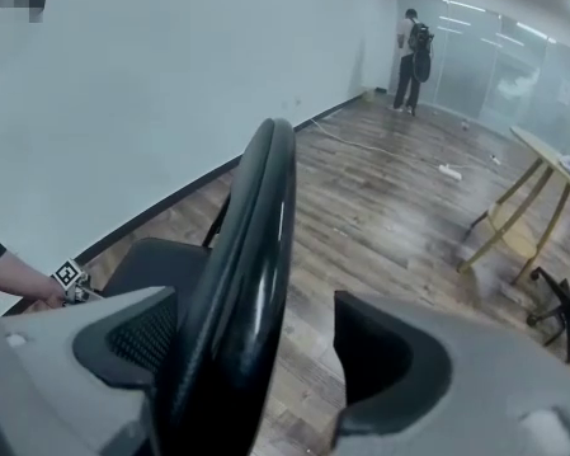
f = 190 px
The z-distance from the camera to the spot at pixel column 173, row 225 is 106 cm.
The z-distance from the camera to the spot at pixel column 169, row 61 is 65 cm.
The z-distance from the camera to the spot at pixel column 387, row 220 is 116 cm.
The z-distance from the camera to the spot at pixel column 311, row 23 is 121 cm.
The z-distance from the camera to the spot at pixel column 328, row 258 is 99 cm.
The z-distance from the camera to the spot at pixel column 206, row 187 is 130 cm.
